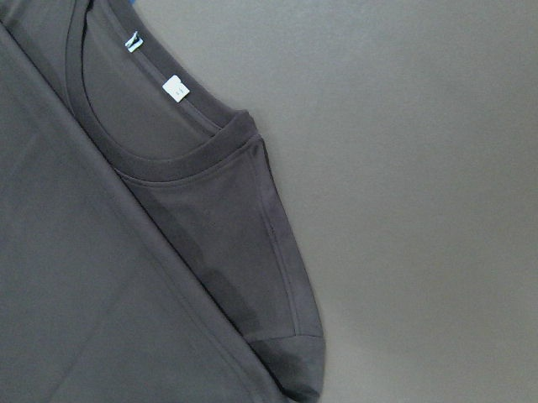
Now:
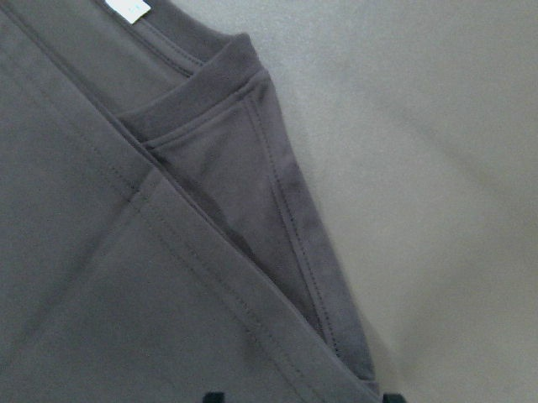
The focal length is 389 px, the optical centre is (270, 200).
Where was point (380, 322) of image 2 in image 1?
[326, 300]
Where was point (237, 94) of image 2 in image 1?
[241, 149]
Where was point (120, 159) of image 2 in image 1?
[171, 189]
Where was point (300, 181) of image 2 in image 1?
[278, 207]
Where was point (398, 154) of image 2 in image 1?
[340, 192]
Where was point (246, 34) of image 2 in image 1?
[246, 111]
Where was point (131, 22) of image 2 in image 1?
[178, 101]
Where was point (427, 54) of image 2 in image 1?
[362, 124]
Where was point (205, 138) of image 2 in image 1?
[221, 177]
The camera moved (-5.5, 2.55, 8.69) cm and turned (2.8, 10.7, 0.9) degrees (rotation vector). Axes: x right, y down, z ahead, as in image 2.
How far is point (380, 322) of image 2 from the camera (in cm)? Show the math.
Match in image 1: (326, 300)
Lens distortion: small
Without the rotation = (326, 300) rotated by (-2.8, -10.7, -0.9) degrees = (255, 319)
Shift in x = 255 - 380 = -125 px
Pixels from centre = 255 - 270 = -15 px
Depth = (focal length × move right - pixels from centre × move ahead) / shift = (389 × (-5.5) - (-15) × 8.69) / (-125) = (-2139.5 - (-130.35)) / (-125) = -2009.15 / (-125) = 16.1 cm
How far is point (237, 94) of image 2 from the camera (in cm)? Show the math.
Match in image 1: (241, 149)
Lens distortion: small
Without the rotation = (241, 149) rotated by (-2.8, -10.7, -0.9) degrees = (166, 168)
Shift in y = 168 - 94 = 74 px
Pixels from centre = 168 - 200 = -32 px
Depth = (focal length × move down - pixels from centre × move ahead) / shift = (389 × 2.55 - (-32) × 8.69) / 74 = (991.95 - (-278.08)) / 74 = 1270.03 / 74 = 17.2 cm
